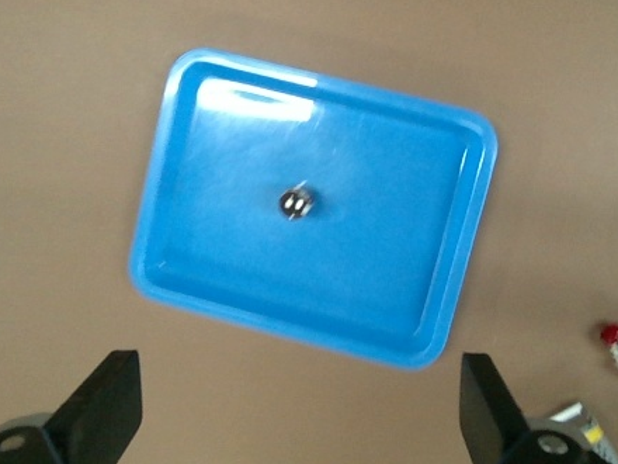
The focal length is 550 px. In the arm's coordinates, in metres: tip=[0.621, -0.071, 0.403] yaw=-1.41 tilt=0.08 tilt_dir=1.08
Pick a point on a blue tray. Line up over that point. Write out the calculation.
Blue tray: at (360, 276)
Going straight down, the gripper lands at: (352, 222)
Error right in the image ≈ 0.007 m
Error up in the image ≈ -0.057 m
Image right, in the arm's axes = (cos(yaw), sin(yaw)) = (cos(-1.41), sin(-1.41)) = (0.160, -0.987)
Image up, in the arm's axes = (-sin(yaw), cos(yaw)) = (0.987, 0.160)
Move = error right × image right + error up × image up = 0.007 × (0.160, -0.987) + (-0.057) × (0.987, 0.160) = (-0.055, -0.016) m
New position = tip + move = (0.621, -0.071) + (-0.055, -0.016) = (0.566, -0.087) m
Distance to move = √((-0.055)² + (-0.016)²) = 0.057 m
Lined up to begin with (within 0.02 m)? 0.057 ≥ 0.02, so no
